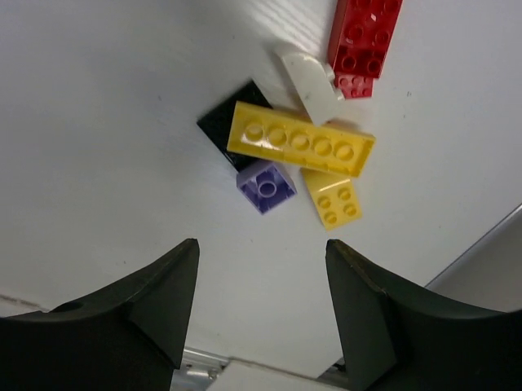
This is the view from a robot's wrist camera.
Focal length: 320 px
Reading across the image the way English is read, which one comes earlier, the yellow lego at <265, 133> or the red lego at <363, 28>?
the yellow lego

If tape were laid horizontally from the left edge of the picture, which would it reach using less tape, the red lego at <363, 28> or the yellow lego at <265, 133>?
the yellow lego

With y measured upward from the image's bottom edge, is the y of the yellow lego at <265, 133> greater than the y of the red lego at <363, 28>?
no

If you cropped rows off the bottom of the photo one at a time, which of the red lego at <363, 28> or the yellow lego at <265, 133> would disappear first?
the yellow lego

